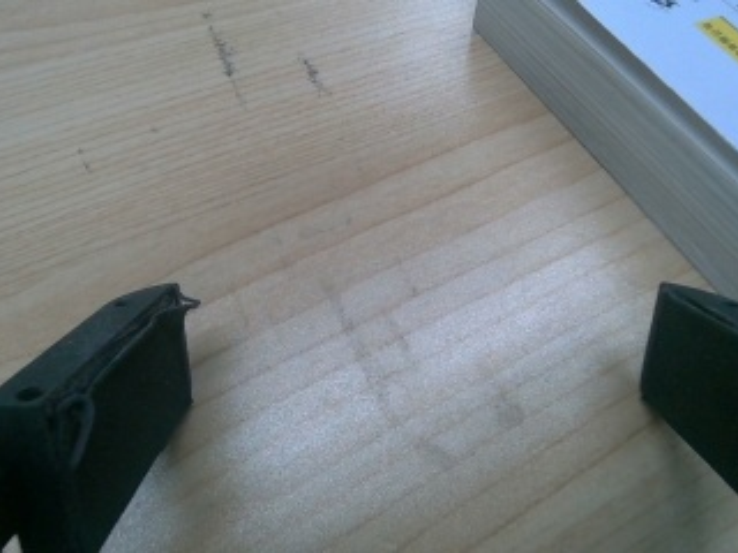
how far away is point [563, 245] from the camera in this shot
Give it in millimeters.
about 116 millimeters

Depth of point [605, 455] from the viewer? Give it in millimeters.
about 95 millimeters

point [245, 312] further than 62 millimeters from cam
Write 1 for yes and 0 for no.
1

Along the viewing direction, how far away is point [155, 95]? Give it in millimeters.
about 136 millimeters

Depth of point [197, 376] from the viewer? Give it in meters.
about 0.101 meters

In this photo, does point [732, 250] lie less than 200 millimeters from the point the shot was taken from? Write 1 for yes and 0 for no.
1

